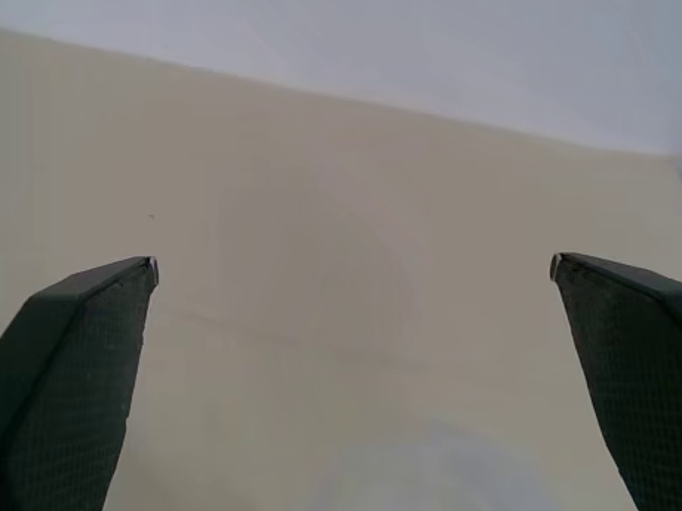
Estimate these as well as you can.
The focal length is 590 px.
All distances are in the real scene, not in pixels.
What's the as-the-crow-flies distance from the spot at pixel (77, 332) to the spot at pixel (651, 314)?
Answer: approximately 7.2 cm
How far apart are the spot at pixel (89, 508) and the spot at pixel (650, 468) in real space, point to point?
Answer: approximately 7.2 cm
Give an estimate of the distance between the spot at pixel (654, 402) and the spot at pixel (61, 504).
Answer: approximately 7.3 cm
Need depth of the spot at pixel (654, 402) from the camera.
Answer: approximately 7.5 cm
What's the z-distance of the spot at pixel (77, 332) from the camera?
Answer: approximately 7.0 cm
